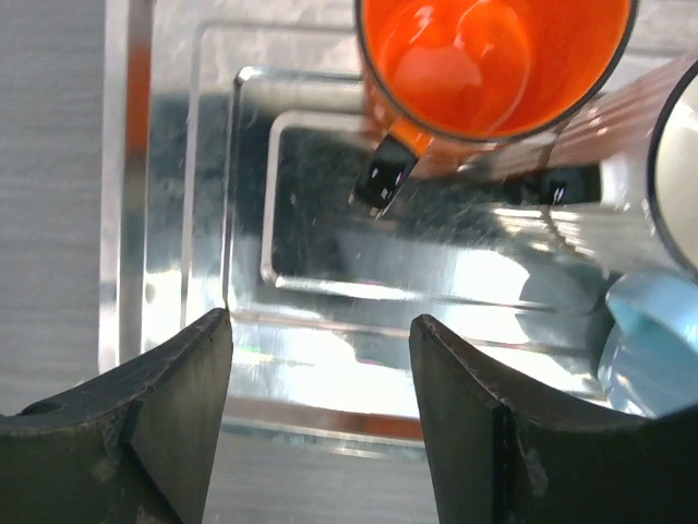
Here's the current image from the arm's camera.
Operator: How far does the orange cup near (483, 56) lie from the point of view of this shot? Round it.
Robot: About 9 inches
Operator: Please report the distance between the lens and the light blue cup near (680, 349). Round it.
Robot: About 6 inches
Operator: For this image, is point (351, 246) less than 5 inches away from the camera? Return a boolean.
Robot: False
